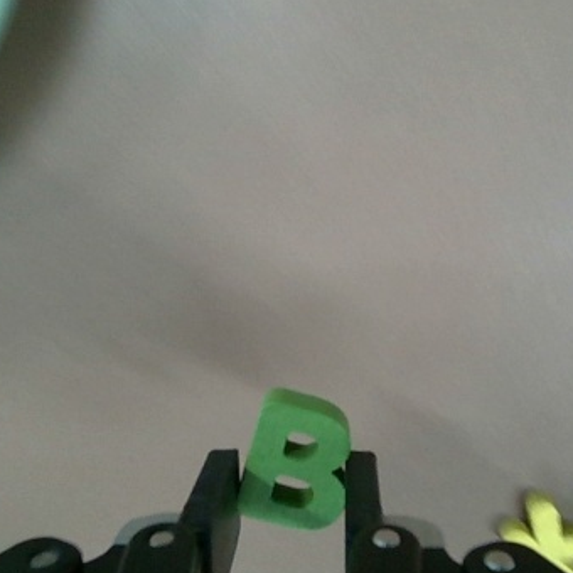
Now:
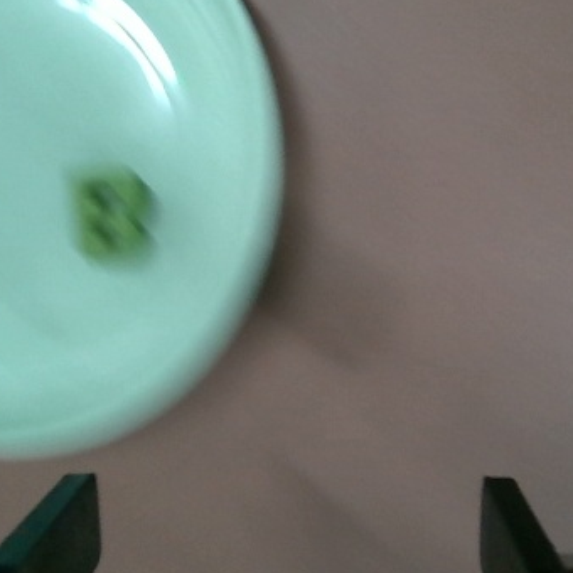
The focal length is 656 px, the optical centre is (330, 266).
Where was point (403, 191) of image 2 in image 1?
out of view
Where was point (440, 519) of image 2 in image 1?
[289, 232]
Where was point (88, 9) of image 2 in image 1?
out of view
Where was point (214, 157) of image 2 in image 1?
out of view
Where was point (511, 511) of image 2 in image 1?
on the gripper
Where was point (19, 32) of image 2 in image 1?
out of view
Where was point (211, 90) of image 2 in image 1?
out of view
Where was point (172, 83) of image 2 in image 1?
out of view
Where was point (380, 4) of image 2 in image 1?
out of view
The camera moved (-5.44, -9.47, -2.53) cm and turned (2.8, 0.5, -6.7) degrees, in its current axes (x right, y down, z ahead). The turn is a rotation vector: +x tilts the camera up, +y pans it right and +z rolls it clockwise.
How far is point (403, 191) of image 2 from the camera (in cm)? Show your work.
Match in image 1: out of view, so can't triangulate
Estimated depth ≈ 22.5 cm
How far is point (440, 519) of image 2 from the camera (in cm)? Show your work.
Match in image 1: (289, 232)
Lens distortion: small
With the camera's turn undone = (289, 232) rotated by (-2.8, -0.5, 6.7) degrees = (286, 259)
Shift in y = 259 − 519 = -260 px
Pixels from centre = 259 − 266 = -7 px
Depth = (focal length × move down − pixels from centre × move ahead) / shift = (656 × (-9.47) − (-7) × (-2.53)) / (-260) = (-6212.32 − 17.71) / (-260) = -6230.03 / (-260) = 24.0 cm
